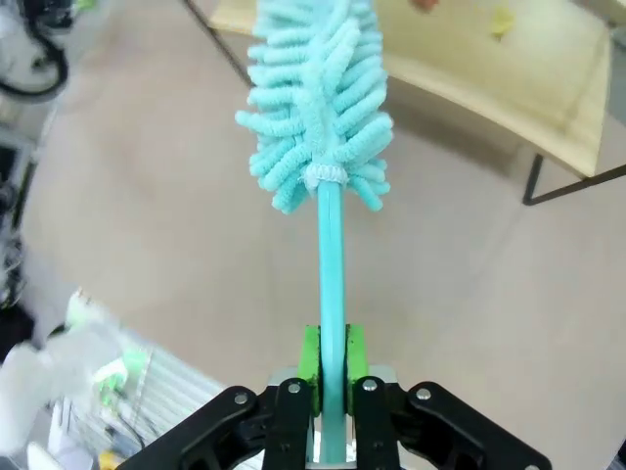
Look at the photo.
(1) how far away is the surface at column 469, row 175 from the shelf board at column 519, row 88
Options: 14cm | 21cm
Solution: 14cm
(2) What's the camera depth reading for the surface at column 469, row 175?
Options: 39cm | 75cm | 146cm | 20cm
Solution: 39cm
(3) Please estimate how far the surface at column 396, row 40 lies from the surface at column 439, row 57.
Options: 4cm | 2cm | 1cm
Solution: 4cm
